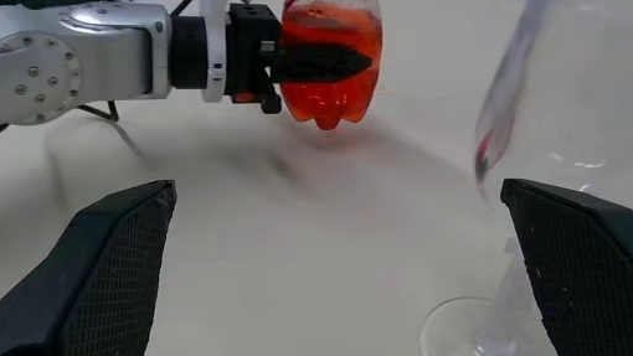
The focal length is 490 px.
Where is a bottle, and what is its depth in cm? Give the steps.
Pixel: (330, 6)
Opposite edges: (282, 19), (380, 19)
Size in pixels = 380 - 282 = 98 px
Actual size ≈ 6.8 cm
Depth = focal length * actual size / size in pixels = 490 * 6.8 / 98 = 34.0 cm
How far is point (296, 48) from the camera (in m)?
0.331
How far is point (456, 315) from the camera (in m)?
0.254
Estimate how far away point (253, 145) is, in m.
0.379
